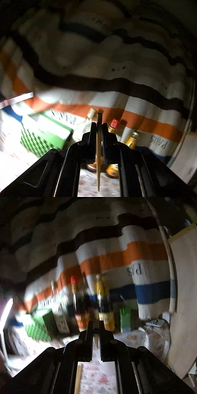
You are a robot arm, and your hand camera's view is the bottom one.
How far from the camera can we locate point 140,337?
332 millimetres

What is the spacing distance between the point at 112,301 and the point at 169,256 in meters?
0.307

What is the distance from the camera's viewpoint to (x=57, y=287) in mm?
389

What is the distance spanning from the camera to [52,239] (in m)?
0.373

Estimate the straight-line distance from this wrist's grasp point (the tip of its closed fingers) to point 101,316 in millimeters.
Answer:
233

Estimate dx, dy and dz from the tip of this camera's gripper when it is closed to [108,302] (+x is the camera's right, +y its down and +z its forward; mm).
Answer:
(39, -15, 218)

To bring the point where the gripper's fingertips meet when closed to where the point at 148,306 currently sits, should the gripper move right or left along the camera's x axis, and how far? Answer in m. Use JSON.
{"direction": "right", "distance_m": 0.166}

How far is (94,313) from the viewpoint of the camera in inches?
15.94

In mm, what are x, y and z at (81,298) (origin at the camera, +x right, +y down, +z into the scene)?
(-68, 12, 381)

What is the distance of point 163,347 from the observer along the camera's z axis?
0.325 metres

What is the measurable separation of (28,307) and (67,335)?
28.5cm

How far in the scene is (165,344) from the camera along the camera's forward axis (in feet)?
1.031

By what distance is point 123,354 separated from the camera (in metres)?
0.059

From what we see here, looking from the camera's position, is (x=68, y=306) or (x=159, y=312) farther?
(x=68, y=306)

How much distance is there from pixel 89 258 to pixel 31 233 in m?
0.382

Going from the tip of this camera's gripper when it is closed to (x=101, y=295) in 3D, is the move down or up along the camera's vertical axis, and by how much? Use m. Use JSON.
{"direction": "up", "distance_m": 0.041}

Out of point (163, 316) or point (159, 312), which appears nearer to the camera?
point (159, 312)

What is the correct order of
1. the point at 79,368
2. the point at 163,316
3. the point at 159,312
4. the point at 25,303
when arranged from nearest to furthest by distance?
the point at 159,312
the point at 79,368
the point at 163,316
the point at 25,303

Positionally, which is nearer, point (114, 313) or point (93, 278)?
point (93, 278)

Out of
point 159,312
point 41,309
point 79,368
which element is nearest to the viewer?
point 159,312

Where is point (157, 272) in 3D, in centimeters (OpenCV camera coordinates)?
(20.6, -8.0, 27.2)

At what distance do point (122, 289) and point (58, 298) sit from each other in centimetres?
28.3

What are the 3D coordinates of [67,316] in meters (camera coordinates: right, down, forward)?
(-0.143, 0.096, 0.410)

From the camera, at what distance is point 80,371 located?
1.022ft

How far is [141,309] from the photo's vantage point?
0.290 m

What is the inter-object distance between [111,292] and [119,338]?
0.194 m

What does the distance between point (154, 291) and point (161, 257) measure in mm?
136
